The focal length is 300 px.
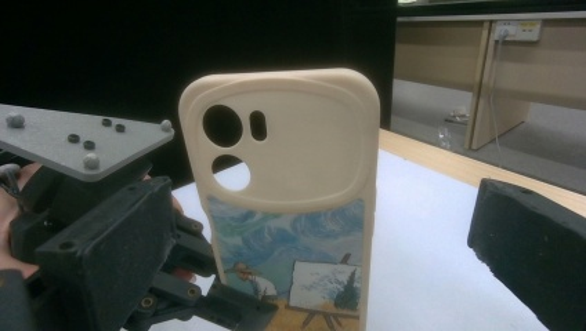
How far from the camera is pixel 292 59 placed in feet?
4.305

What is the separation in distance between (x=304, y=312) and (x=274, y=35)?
47.95 inches

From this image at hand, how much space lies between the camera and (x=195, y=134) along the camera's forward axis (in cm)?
12.2

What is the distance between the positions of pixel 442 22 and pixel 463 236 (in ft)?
5.291

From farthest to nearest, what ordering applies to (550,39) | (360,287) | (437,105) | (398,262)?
(437,105) > (550,39) > (398,262) > (360,287)

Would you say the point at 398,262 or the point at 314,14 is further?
the point at 314,14

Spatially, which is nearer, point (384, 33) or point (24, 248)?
point (24, 248)

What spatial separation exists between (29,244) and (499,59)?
1785 mm

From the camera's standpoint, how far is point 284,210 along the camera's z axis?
13.2 centimetres

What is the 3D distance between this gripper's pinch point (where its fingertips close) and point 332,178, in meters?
0.011

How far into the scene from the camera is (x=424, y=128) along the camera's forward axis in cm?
203.1

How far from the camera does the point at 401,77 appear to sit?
1.934m

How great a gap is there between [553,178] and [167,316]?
1810 millimetres

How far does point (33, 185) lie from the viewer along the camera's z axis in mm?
128

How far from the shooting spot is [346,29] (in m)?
1.407

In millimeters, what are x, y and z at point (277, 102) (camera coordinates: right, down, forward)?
(-6, -23, 110)

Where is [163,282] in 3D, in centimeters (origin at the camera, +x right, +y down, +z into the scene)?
(-6.5, 5.9, 15.1)

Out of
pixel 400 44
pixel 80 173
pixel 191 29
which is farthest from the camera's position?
pixel 400 44

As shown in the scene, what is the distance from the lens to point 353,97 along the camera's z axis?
104 mm

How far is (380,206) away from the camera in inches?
15.24

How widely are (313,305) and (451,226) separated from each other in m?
0.247

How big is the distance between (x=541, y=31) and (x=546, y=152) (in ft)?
2.255

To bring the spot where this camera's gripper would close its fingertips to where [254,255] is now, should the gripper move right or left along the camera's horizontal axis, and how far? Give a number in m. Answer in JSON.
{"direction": "left", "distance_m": 0.027}

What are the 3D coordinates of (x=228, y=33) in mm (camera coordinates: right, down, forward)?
(-225, -463, 1050)

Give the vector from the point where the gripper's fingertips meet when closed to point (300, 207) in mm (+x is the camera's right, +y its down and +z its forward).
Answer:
(-6, 12, 17)

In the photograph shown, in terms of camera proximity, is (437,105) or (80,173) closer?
(80,173)

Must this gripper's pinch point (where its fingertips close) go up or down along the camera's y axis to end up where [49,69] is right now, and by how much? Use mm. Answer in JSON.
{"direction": "up", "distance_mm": 224}
